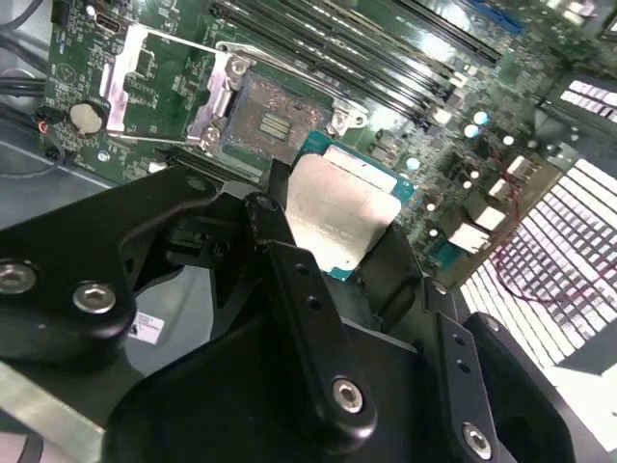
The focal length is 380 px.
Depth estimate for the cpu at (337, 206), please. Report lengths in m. About 0.146 meters.
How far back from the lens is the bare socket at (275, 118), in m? About 0.248 meters.
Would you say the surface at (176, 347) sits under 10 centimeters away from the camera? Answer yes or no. No.
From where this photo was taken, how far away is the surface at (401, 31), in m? About 0.220 meters.
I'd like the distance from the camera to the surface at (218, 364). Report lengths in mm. About 67 millimeters.
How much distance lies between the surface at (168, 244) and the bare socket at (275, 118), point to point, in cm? About 16.5 centimeters.
